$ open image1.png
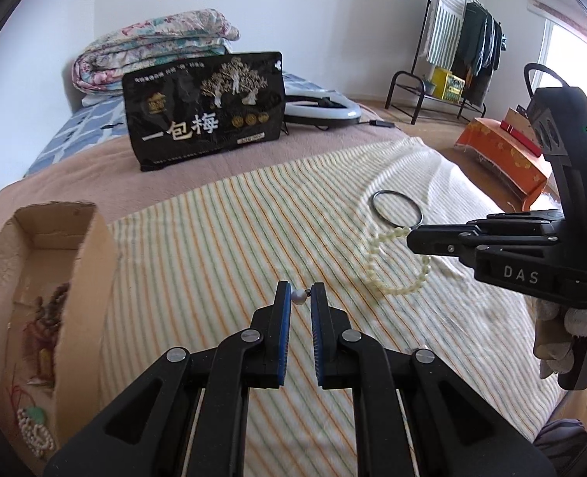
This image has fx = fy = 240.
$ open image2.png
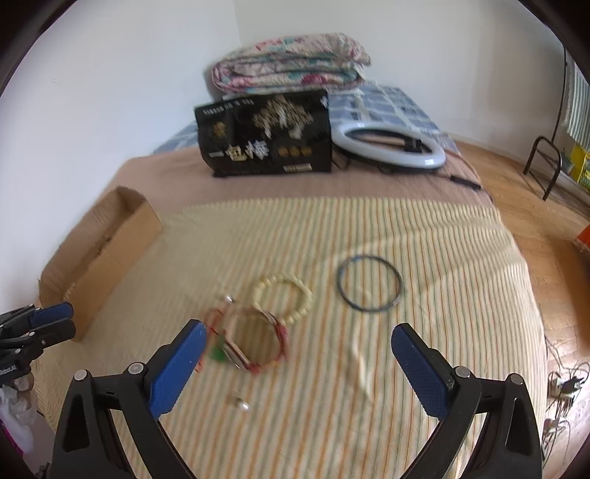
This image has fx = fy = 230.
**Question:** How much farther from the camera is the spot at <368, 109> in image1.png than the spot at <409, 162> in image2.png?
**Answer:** 24.0 cm

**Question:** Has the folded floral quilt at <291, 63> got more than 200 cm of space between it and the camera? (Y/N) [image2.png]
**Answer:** N

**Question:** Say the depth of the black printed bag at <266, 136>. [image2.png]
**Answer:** 34.1 cm

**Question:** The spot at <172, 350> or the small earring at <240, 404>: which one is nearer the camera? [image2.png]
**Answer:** The spot at <172, 350>

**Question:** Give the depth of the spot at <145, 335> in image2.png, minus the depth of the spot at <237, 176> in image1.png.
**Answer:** -7.2 cm

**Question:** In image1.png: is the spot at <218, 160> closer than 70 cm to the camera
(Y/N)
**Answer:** Y

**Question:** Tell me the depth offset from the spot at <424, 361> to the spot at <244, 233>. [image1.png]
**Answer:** 17.0 cm

